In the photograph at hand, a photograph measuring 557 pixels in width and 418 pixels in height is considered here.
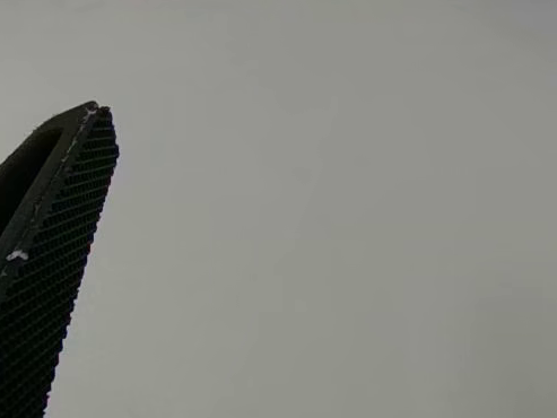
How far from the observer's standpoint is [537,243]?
28.5 cm

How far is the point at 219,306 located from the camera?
0.901 feet

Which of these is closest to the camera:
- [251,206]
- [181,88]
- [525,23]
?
[251,206]

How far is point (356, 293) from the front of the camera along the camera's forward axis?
274 mm

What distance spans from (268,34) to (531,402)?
0.258m

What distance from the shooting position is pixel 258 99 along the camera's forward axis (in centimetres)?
37.0

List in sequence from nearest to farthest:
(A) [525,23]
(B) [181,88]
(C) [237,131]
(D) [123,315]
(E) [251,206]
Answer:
1. (D) [123,315]
2. (E) [251,206]
3. (C) [237,131]
4. (B) [181,88]
5. (A) [525,23]

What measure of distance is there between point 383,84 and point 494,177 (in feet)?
0.286

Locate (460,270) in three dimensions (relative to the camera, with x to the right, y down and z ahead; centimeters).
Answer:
(6.9, 2.3, 27.7)

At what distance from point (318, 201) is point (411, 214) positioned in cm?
4.0

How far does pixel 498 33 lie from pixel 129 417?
28.6 centimetres

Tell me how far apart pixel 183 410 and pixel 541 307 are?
0.129 metres

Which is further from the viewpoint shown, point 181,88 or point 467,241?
point 181,88

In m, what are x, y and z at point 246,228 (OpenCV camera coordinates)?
(-0.012, 0.008, 0.302)

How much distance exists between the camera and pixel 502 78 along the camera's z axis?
0.370 metres

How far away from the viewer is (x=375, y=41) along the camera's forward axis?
40.4 centimetres

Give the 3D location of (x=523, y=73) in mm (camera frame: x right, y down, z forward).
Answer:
(128, -70, 370)

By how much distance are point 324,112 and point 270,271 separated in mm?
105

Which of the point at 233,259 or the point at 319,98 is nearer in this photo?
the point at 233,259

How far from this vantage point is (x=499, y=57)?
1.262ft

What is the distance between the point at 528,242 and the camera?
285 mm

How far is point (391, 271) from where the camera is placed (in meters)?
0.280

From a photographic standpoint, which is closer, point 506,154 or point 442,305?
point 442,305
